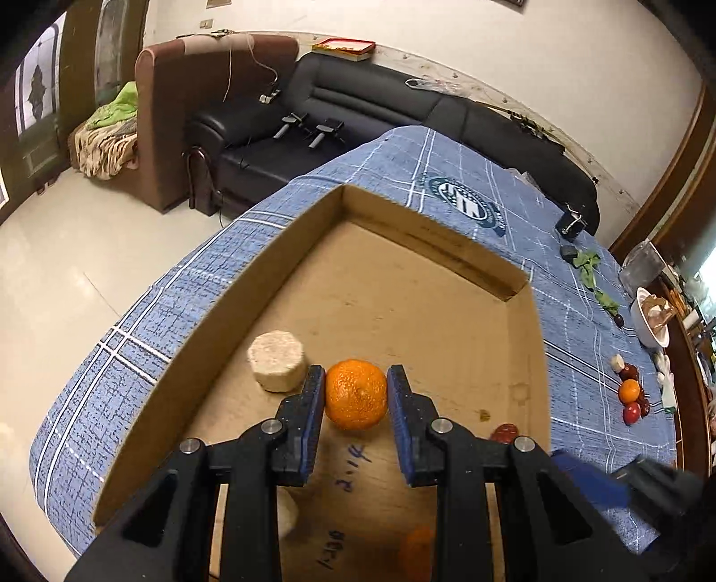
What is the distance between the camera and point <331, 460>?
a: 12.6 centimeters b: 4.3 centimeters c: 7.4 centimeters d: 2.5 centimeters
Answer:
a
Next: point <415, 110> or point <202, 125>, which is closer to the camera?
a: point <415, 110> b: point <202, 125>
Answer:
b
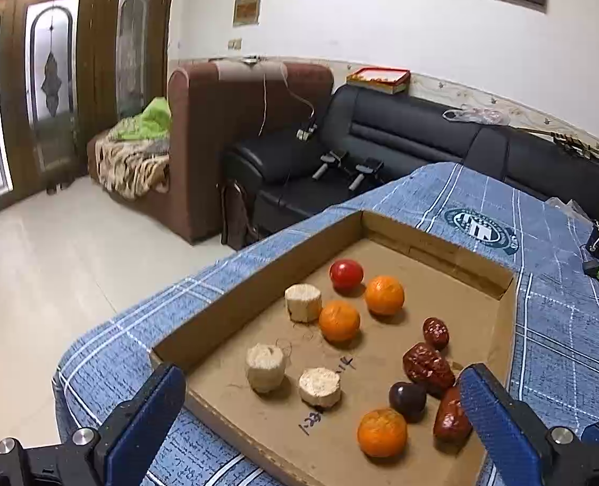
What is the distance between the camera and point <348, 20>?
a: 620.4 centimeters b: 320.3 centimeters c: 165.4 centimeters
Answer:
c
Next: point <475, 10> or point <387, 432>, which is closer to the camera?
a: point <475, 10> b: point <387, 432>
Answer:
b
